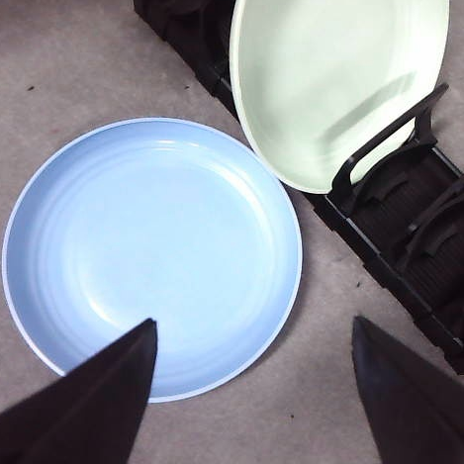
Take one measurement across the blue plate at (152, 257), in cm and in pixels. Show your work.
Actual size ≈ 19.5 cm
Opposite edges: (11, 213), (295, 299)
Size in pixels = √((295 - 11)² + (299 - 213)²) = 297 px
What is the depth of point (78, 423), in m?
0.079
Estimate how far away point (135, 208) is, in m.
0.332
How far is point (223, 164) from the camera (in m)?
0.343
